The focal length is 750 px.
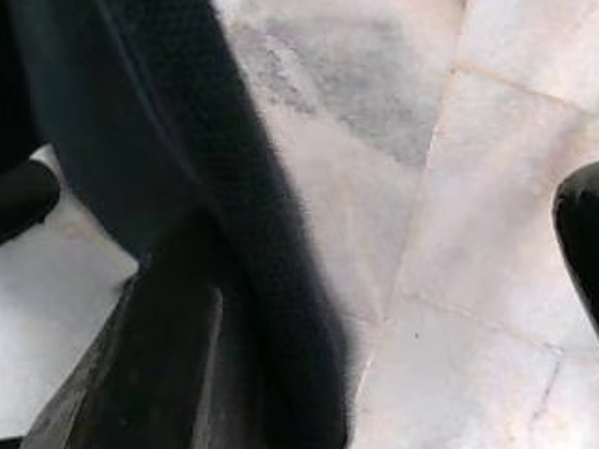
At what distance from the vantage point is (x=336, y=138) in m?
0.831

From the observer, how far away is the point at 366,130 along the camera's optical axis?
0.835 meters

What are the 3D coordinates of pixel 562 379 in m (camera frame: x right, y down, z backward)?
(0.279, 0.165, -0.770)

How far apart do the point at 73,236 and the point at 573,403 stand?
0.549 metres

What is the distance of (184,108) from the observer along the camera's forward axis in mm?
70

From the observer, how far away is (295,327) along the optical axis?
0.265ft

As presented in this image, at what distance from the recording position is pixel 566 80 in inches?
34.00

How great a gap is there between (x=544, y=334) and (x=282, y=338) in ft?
2.484

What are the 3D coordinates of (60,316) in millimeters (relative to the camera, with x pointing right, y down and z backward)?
(-239, 93, -748)

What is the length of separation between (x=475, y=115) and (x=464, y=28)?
109 mm

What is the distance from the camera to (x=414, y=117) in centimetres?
84.2

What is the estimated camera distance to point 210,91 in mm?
70

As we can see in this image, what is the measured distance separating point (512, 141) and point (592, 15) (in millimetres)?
196

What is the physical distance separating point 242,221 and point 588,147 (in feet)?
2.765

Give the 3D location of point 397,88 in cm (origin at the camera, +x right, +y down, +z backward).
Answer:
(11.2, -15.3, -85.0)

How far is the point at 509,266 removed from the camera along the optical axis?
2.628 feet

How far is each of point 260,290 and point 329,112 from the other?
0.773 m

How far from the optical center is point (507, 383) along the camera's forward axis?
76.7 centimetres
